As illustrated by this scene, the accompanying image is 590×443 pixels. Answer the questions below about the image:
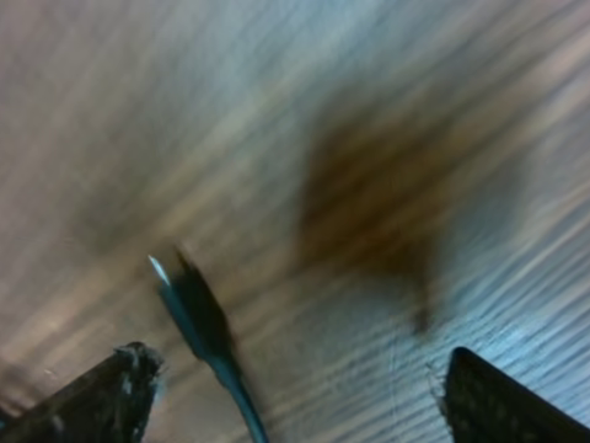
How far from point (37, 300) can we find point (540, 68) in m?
0.153

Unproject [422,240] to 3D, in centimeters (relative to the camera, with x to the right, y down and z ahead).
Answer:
(3.3, 0.5, 10.4)

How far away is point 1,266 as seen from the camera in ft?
0.406

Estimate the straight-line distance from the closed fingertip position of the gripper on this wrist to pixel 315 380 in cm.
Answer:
2.8

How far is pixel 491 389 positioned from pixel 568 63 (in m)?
0.074

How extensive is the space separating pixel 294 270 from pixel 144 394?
0.047m

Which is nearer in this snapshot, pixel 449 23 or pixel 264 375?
pixel 449 23

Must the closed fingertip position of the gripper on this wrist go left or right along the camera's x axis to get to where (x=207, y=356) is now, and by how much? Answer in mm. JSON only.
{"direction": "left", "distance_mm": 29}

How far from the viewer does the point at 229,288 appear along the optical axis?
0.115 meters

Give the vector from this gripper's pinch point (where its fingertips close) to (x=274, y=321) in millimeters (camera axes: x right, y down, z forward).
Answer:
(-8, -5, 21)

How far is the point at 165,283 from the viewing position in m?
0.117

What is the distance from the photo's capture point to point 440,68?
0.305 ft

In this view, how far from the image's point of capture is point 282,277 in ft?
0.367

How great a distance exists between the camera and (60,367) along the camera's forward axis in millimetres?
131

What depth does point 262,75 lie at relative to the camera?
0.325 feet

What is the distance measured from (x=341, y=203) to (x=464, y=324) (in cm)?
4.8

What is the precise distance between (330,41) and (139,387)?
88 mm

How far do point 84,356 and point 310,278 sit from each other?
0.078 meters

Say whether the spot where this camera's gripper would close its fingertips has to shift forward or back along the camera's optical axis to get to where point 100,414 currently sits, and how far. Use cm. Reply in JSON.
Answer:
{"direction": "back", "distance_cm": 2.4}

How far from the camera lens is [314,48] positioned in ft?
0.314

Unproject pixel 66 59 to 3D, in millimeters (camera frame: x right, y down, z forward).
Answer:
(-59, -42, 105)

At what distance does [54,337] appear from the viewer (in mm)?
128

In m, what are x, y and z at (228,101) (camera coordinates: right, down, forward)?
(-0.017, -0.031, 0.102)

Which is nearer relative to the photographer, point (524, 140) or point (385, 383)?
point (524, 140)

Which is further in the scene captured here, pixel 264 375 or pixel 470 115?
pixel 264 375
